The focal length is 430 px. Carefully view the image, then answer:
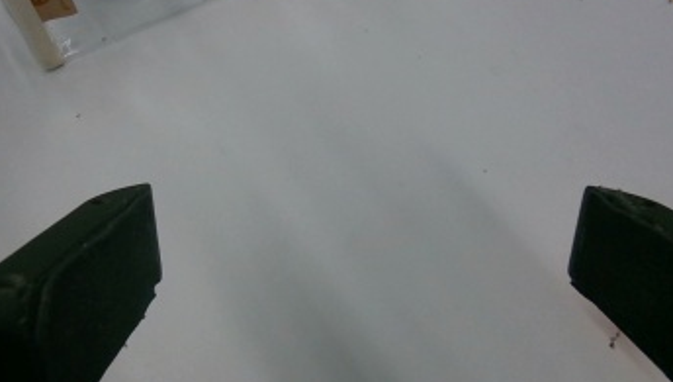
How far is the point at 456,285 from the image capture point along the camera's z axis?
19.1 cm

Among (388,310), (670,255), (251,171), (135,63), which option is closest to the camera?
(670,255)

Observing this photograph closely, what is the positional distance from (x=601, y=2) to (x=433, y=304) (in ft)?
0.766

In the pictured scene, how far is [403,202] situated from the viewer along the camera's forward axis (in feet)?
0.679

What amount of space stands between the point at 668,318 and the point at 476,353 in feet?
0.391

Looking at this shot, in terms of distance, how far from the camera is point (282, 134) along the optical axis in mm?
220

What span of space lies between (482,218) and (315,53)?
0.424 ft

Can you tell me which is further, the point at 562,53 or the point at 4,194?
the point at 562,53

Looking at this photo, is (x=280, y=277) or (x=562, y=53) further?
(x=562, y=53)

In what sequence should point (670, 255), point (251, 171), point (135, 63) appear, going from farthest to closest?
point (135, 63) > point (251, 171) > point (670, 255)

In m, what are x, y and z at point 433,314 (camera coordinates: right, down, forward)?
(0.041, 0.053, 0.186)

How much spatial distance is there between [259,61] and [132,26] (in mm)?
81

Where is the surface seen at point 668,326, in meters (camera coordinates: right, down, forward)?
(0.054, 0.022, 0.070)

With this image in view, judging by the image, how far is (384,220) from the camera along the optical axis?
203 millimetres

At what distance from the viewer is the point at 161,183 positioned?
0.204 m

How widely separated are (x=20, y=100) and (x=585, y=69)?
0.318 meters

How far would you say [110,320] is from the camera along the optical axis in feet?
0.219

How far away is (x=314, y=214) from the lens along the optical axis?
0.202 meters

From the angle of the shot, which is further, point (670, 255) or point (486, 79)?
point (486, 79)

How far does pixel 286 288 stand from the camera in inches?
7.35

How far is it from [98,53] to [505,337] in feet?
0.837

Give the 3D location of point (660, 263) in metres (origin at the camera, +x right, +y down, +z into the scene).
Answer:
(0.053, 0.012, 0.070)

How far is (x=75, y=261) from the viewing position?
59 millimetres
